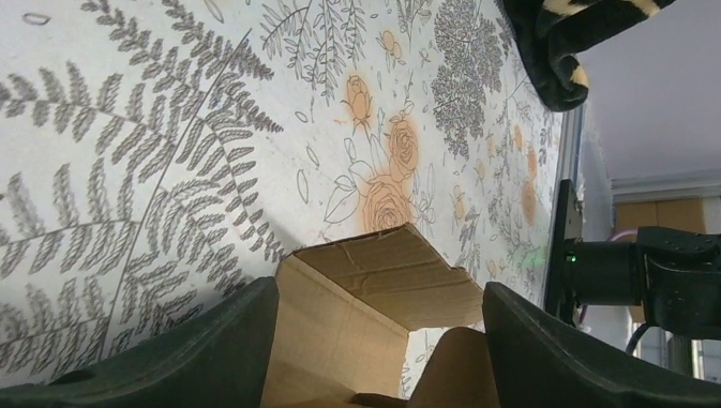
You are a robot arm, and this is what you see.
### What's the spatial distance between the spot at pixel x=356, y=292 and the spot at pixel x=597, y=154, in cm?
That's roughly 61.3 cm.

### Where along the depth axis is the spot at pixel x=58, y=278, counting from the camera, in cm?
I'd estimate 10.7 cm.

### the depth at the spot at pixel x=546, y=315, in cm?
Roughly 10.6 cm.

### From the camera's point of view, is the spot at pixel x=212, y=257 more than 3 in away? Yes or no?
yes

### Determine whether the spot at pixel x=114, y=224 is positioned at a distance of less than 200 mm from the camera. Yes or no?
yes

